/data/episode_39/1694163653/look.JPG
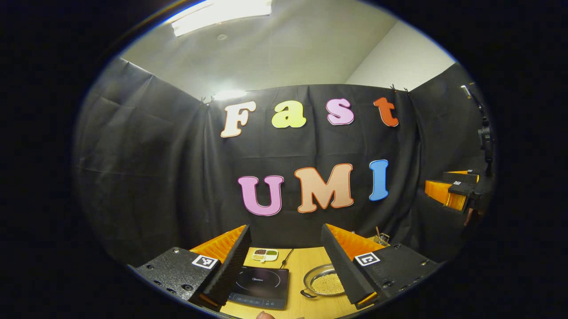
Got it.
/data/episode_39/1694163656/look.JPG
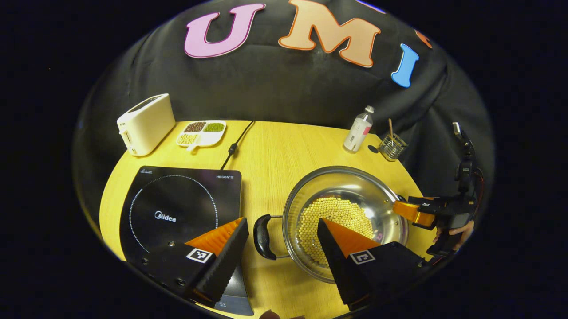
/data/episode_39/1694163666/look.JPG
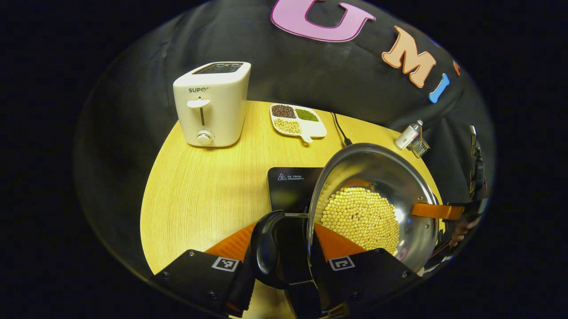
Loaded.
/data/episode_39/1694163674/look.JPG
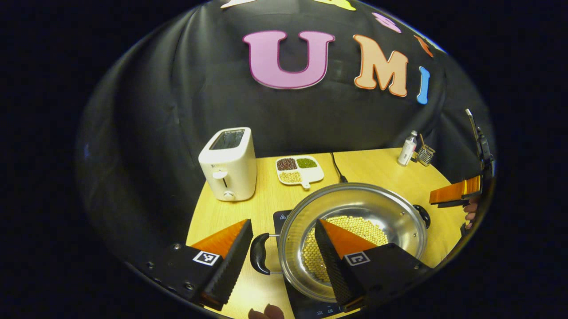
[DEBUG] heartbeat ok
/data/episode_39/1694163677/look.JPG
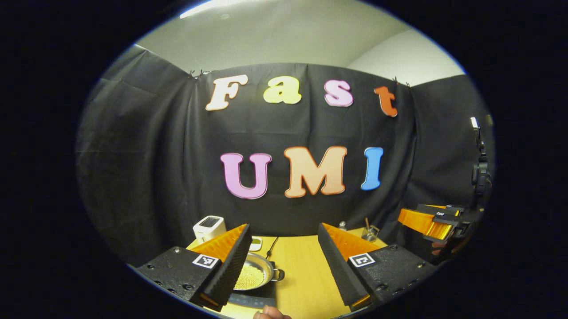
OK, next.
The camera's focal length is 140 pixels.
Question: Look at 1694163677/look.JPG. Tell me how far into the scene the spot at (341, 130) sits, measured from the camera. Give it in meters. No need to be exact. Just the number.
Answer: 0.71

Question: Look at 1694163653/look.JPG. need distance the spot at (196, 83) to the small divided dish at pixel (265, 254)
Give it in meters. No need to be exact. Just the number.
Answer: 2.55

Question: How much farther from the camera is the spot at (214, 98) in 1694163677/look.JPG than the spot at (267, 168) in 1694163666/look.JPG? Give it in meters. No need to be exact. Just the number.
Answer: 0.48

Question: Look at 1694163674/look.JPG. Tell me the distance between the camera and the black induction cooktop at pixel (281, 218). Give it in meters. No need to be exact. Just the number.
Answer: 0.28

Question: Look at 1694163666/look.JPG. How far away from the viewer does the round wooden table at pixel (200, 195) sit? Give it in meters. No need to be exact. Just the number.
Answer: 0.19

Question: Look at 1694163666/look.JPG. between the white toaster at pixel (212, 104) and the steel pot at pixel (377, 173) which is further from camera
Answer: steel pot

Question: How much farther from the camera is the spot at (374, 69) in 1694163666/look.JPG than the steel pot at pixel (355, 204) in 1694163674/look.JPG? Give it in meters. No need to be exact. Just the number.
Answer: 0.08

